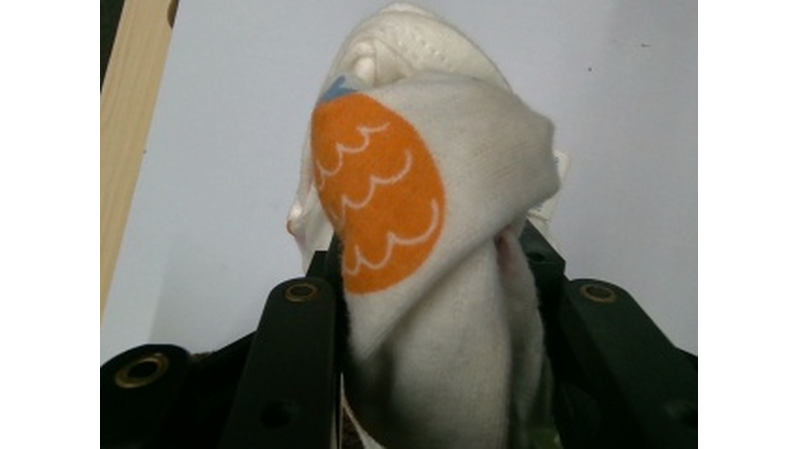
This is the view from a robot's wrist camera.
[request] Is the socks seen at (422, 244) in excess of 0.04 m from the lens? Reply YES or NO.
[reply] YES
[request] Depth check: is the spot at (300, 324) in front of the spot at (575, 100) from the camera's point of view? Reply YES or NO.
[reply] YES
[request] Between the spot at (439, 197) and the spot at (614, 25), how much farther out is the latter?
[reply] 0.193 m
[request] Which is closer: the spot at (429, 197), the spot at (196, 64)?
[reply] the spot at (429, 197)
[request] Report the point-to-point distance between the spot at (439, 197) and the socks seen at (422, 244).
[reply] 0.008 m
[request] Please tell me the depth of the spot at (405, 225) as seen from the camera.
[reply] 0.069 m
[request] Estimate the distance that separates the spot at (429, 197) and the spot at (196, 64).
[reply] 0.357 m
